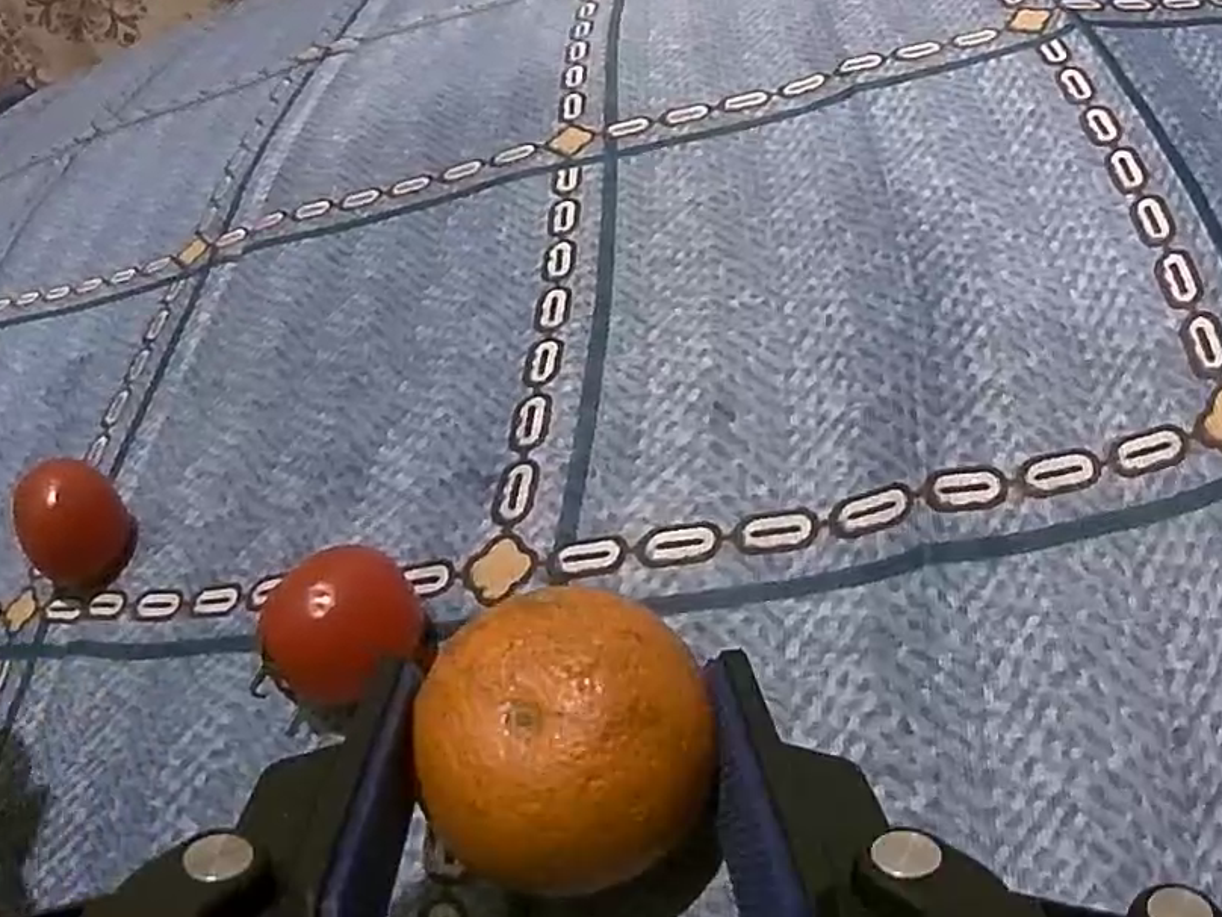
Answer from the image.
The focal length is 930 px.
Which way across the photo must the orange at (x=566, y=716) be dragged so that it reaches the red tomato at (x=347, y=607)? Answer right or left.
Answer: left
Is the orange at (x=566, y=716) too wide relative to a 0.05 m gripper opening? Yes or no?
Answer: no
